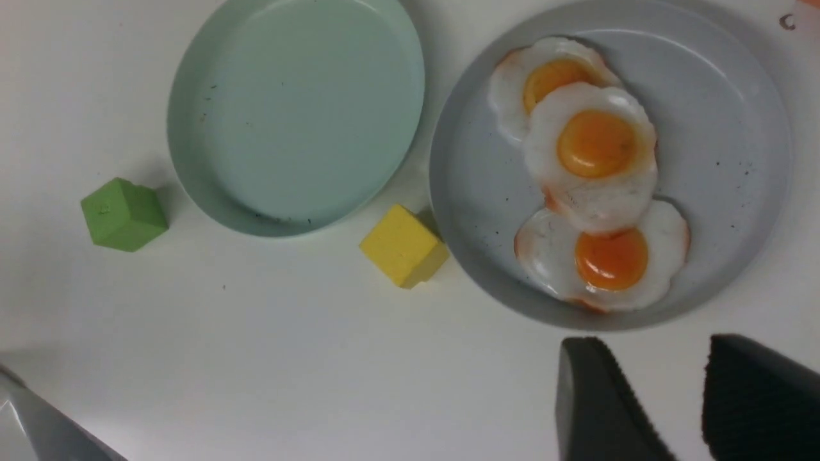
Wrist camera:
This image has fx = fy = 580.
> Verify: width of the yellow cube @ (405, 250) > 0.03 m? Write 1 for yes and 0 for no.
1
> If you measured from the camera, would the green cube @ (126, 221) or the yellow cube @ (405, 250) be closer?
The yellow cube.
